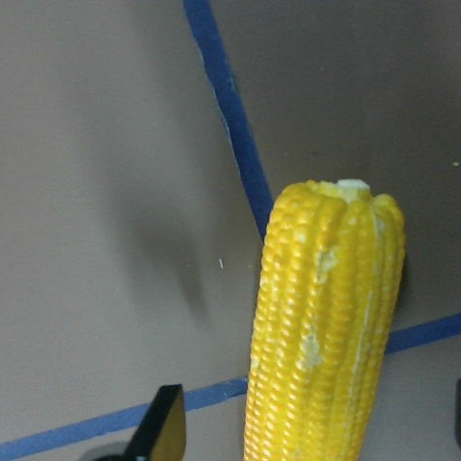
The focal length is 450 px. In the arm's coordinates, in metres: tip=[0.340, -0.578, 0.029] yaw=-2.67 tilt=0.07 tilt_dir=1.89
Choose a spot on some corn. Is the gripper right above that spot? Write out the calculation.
Corn: pixel (324, 327)
Where the gripper would land: (316, 392)
Gap right in the picture ≈ 0.002 m
Gap up in the picture ≈ 0.027 m
Picture right, in the arm's axes = (cos(yaw), sin(yaw)) = (cos(-2.67), sin(-2.67)) = (-0.891, -0.454)
Picture up, in the arm's axes = (-sin(yaw), cos(yaw)) = (0.454, -0.891)
Move = gap right × picture right + gap up × picture up = 0.002 × (-0.891, -0.454) + 0.027 × (0.454, -0.891) = (0.010, -0.025) m
New position = tip + move = (0.340, -0.578) + (0.010, -0.025) = (0.350, -0.603) m
Distance to move = √(0.010² + (-0.025)²) = 0.027 m
Lined up (within 0.02 m)? 0.027 ≥ 0.02, so no
